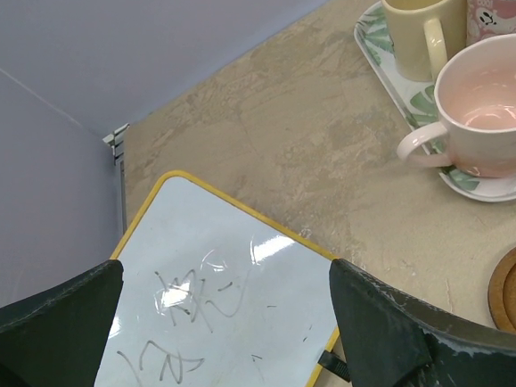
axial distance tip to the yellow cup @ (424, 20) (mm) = 256
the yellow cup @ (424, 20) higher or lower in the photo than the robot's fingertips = higher
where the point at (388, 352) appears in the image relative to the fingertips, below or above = below
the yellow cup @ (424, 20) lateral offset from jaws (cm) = right by 17.5
